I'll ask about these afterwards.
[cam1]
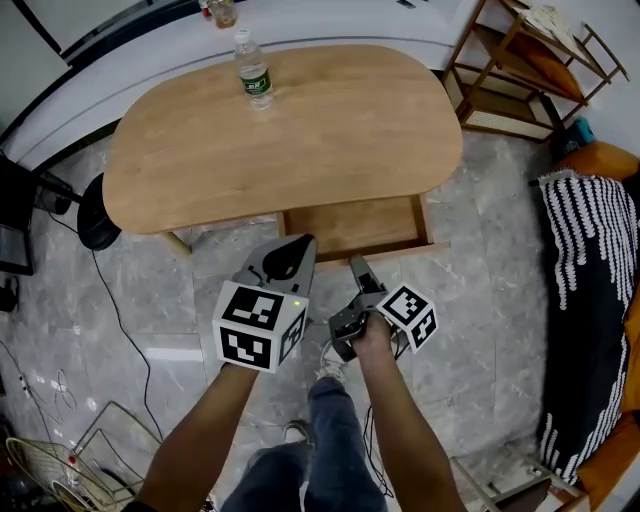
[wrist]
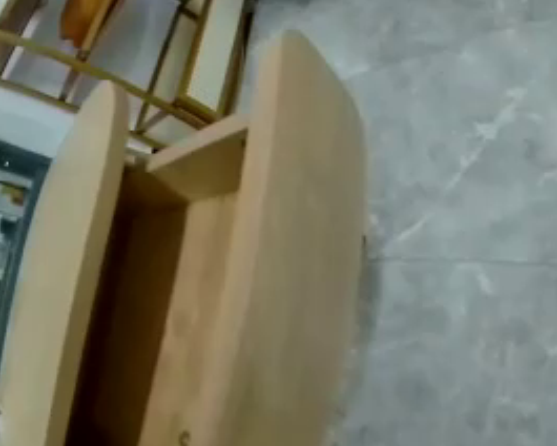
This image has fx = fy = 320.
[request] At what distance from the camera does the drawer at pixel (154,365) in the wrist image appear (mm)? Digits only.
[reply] 286
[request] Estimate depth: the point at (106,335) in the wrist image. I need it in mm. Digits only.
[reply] 371
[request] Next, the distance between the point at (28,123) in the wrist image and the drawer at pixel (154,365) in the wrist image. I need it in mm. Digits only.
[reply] 996
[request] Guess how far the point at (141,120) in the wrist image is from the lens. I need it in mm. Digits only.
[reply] 1094
